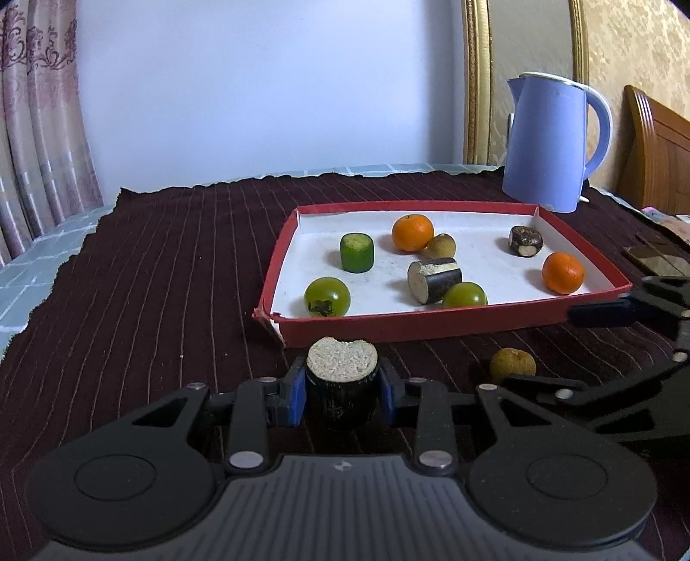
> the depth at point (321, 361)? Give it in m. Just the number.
0.137
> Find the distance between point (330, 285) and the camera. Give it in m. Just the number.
0.232
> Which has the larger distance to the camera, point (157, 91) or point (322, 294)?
point (157, 91)
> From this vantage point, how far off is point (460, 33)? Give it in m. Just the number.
0.609
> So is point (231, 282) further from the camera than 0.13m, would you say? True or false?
True.
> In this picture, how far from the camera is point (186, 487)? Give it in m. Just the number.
0.047
